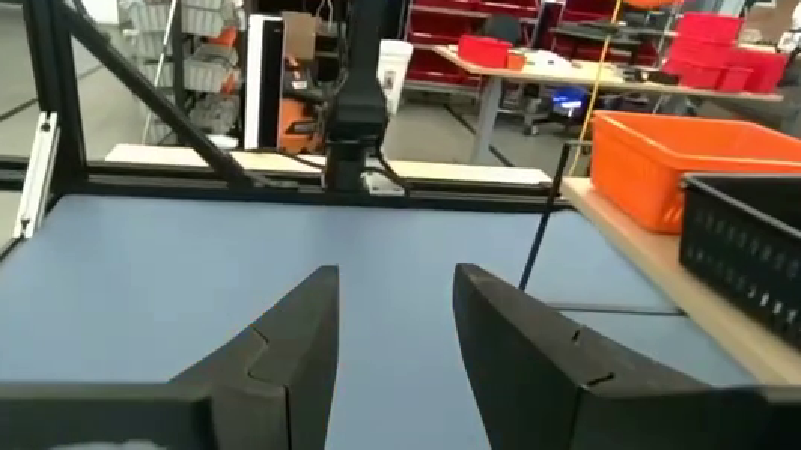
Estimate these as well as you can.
[INFO] the black basket at (x=756, y=214) ahead of fingertips along the gripper's axis (meters): 0.129
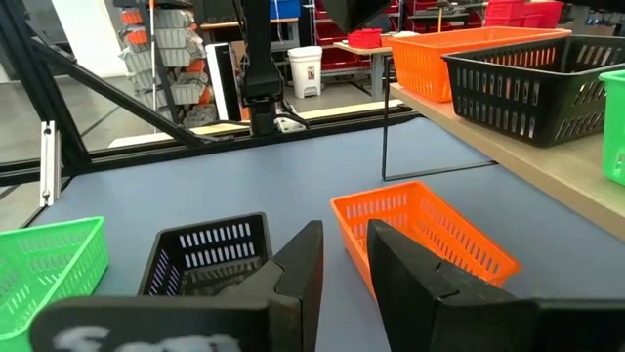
[INFO] the black basket at (x=528, y=89) ahead of fingertips along the gripper's axis (meters): 0.103
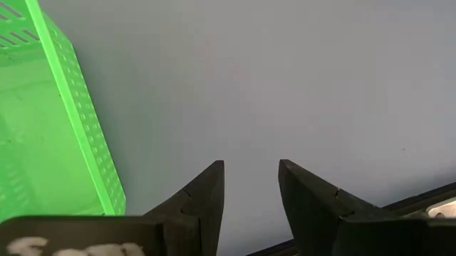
[INFO] the green basket at (x=59, y=178) ahead of fingertips along the gripper's axis (meters): 0.038
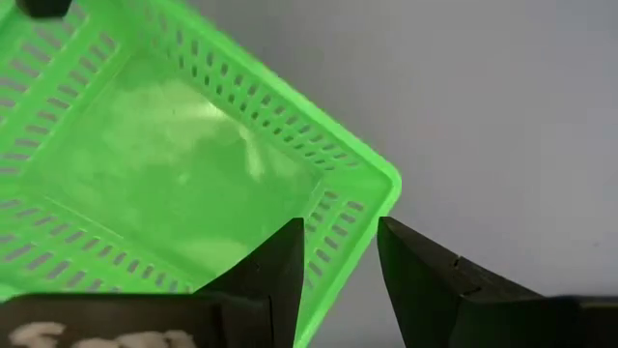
[INFO] the green basket at (x=170, y=153) ahead of fingertips along the gripper's axis (meters): 0.058
